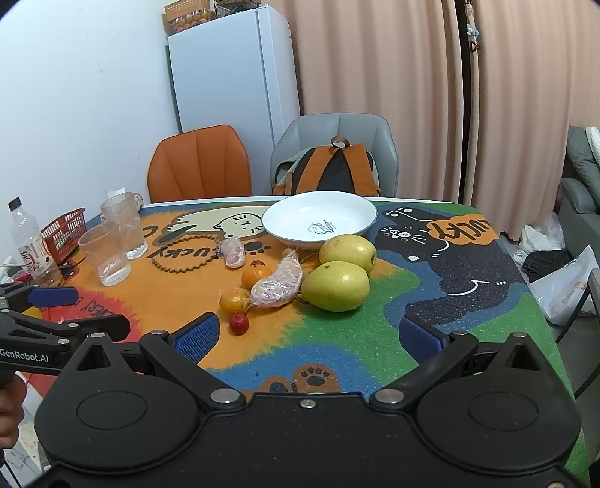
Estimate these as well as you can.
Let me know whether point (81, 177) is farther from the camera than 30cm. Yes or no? Yes.
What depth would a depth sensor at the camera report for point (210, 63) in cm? 105.8
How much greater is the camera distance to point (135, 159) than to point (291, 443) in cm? 97.1
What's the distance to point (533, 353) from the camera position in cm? 6.4
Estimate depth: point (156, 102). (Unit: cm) 107.6
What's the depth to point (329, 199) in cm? 58.5
